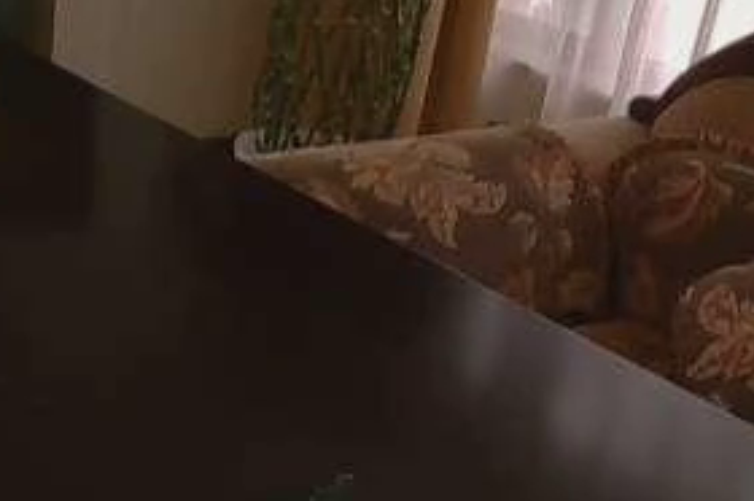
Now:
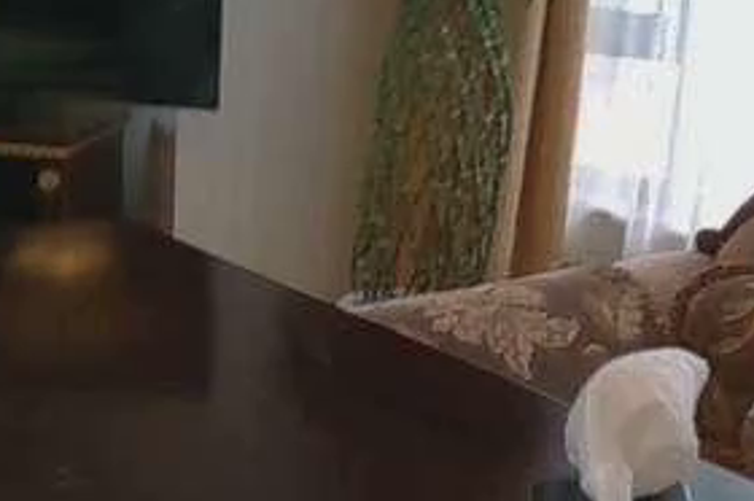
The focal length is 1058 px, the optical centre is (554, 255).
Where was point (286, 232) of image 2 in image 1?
[180, 57]
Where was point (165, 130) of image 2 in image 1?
out of view
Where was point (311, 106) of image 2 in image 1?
out of view
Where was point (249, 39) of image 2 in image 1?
out of view
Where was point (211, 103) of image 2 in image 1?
out of view
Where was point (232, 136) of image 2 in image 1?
out of view
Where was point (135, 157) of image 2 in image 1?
out of view
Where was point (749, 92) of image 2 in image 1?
out of view
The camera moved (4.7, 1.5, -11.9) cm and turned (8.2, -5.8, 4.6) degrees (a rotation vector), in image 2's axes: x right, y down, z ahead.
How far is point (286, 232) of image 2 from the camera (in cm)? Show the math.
Match in image 1: (180, 57)
Lens distortion: small
Corrected for the turn = (180, 57) rotated by (-8.2, 5.8, -4.6) degrees = (293, 239)
Shift in x = 293 − 286 = 7 px, too small to triangulate
Estimated depth ≈ 299.8 cm
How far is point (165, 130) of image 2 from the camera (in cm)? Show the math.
Match in image 1: out of view, so can't triangulate
Estimated depth ≈ 264.4 cm
